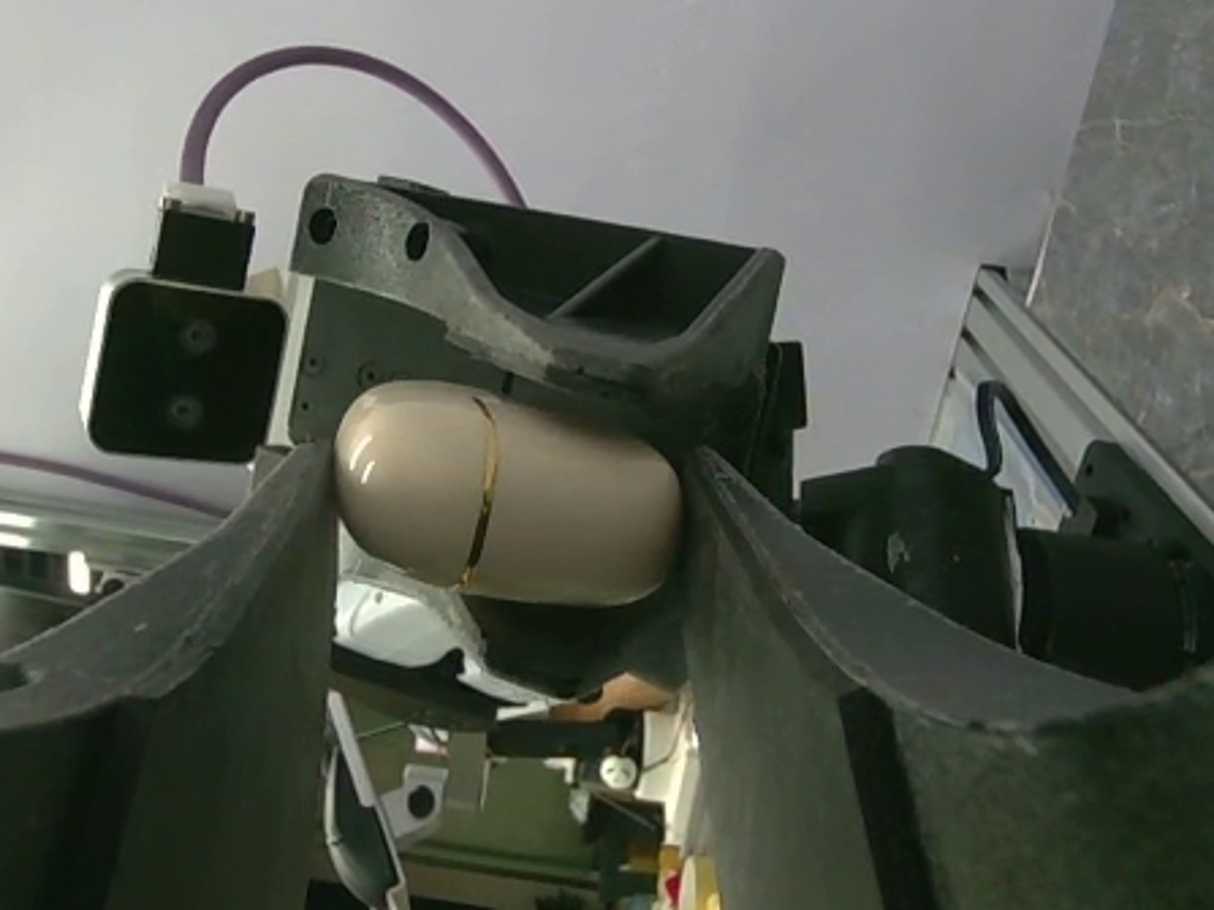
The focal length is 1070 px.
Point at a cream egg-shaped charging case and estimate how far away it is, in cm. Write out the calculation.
Pixel: (492, 495)
Edge pixels: (479, 593), (530, 407)
Apparent size = √((530 - 479)² + (593 - 407)²) = 193 px
Actual size ≈ 2.4 cm
Distance = focal length · actual size / apparent size = 1070 · 2.4 / 193 = 13.3 cm
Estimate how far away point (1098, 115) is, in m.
0.556
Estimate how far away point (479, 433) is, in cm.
13.0
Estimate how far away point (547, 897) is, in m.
5.795
